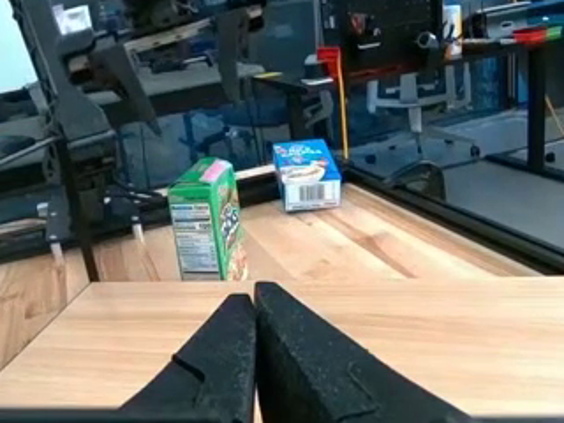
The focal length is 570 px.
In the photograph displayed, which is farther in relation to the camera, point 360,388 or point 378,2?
point 378,2

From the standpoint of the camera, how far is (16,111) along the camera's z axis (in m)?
3.191

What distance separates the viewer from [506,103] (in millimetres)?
3941

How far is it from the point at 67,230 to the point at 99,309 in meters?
0.309

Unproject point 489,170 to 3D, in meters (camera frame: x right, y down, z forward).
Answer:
(1.202, -0.245, 3.602)

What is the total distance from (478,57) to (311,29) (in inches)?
43.33

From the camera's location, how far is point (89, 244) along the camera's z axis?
0.639 m

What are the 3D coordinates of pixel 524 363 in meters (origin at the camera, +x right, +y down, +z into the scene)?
(0.132, 0.084, 0.339)

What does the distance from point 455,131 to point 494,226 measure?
3.372 m

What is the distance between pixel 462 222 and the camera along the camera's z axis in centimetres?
63.3

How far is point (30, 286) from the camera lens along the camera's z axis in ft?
2.006

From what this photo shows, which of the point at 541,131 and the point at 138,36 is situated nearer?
the point at 138,36

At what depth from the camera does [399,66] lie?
2.517 metres

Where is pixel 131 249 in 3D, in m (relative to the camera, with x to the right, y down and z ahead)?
(-0.184, 0.046, 0.687)

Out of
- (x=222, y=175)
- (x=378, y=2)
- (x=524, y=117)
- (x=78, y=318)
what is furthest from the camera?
(x=524, y=117)

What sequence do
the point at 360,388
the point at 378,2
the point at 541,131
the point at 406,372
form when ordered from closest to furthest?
the point at 360,388 < the point at 406,372 < the point at 378,2 < the point at 541,131

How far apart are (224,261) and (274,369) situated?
17.16 inches

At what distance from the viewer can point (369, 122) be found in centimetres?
366.7

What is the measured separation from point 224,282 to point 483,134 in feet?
11.849

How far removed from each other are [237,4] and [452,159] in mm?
3363

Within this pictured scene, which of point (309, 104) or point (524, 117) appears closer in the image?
point (309, 104)

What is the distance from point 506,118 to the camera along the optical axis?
3908 millimetres

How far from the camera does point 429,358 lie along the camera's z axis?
35.2 centimetres
